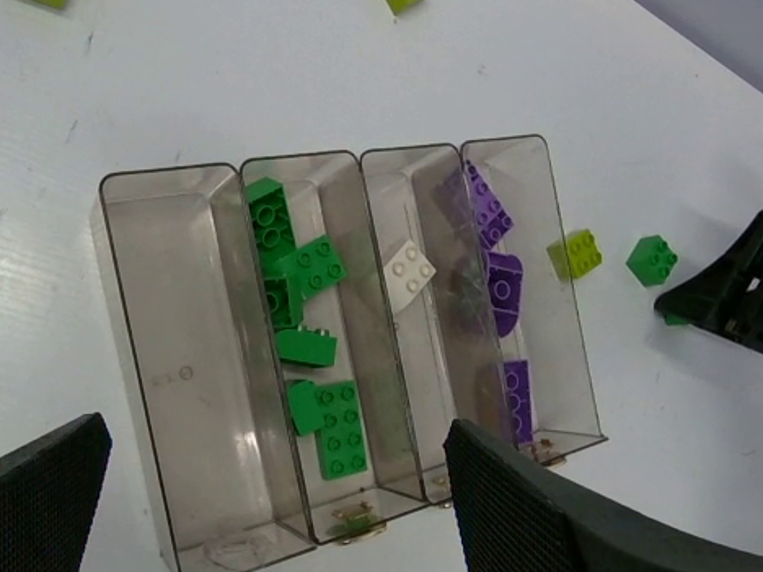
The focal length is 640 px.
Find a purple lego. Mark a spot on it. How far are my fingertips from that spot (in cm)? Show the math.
Where the fingertips would meet: pixel (273, 428), depth ≈ 14.9 cm
Purple lego: pixel (502, 266), depth ≈ 46.1 cm
Forward = object depth - fingertip depth = 46.1 - 14.9 = 31.2 cm
Right of the fingertips ≈ 15.3 cm
Down from the fingertips ≈ -8.0 cm
Straight-line distance = √(forward² + right² + down²) = √(31.2² + 15.3² + (-8.0)²) = 35.7 cm
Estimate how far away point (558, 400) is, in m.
0.50
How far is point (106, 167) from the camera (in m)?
0.39
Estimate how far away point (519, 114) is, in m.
0.52
